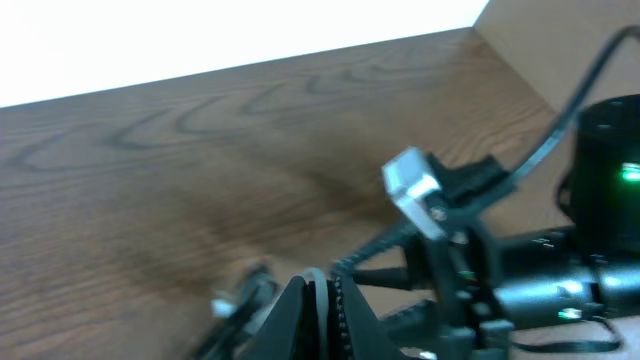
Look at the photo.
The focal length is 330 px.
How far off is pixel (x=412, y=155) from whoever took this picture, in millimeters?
about 187 millimeters
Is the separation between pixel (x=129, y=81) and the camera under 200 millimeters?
no
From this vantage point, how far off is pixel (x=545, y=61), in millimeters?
about 755 millimeters
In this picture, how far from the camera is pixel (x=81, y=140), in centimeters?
about 45 centimeters
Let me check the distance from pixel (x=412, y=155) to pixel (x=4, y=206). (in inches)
about 19 inches
